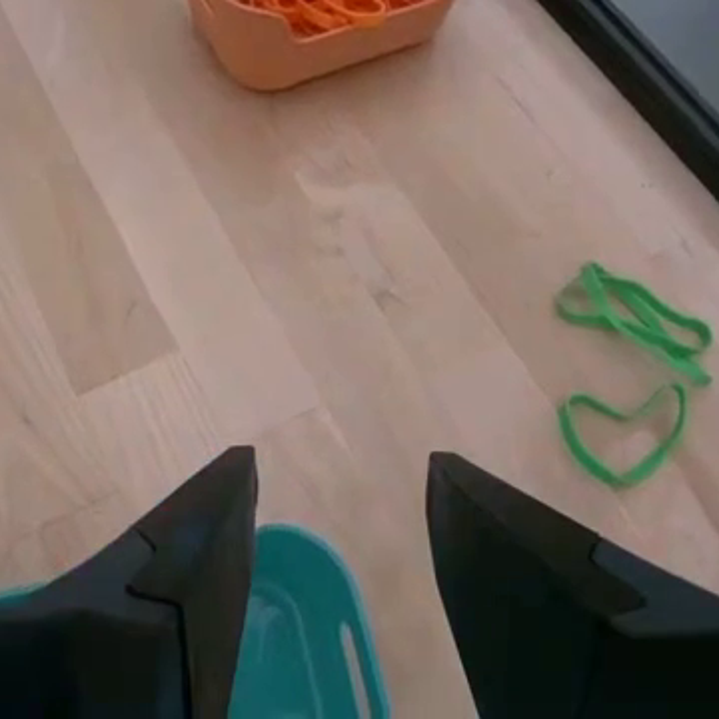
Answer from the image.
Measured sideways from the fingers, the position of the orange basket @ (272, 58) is 1.8 cm to the left.
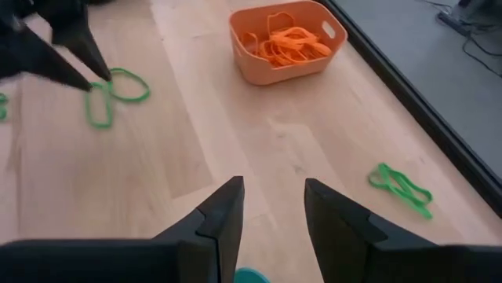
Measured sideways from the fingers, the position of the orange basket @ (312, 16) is 8.0 cm to the right.
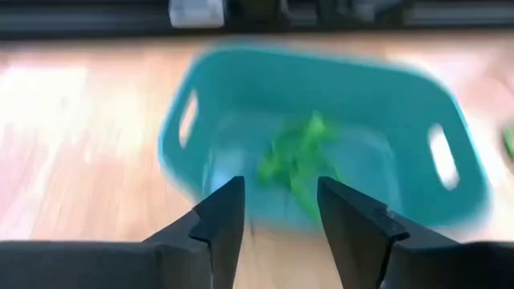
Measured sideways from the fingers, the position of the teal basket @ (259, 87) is 1.0 cm to the left.
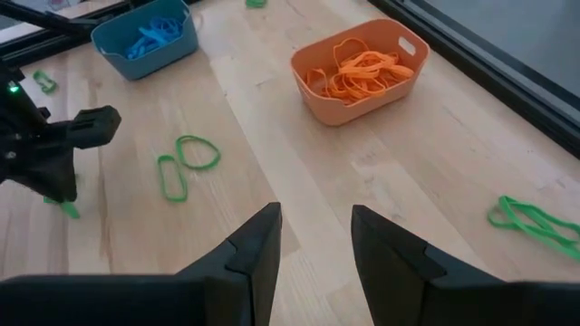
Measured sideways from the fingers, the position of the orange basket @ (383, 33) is 11.0 cm to the right.
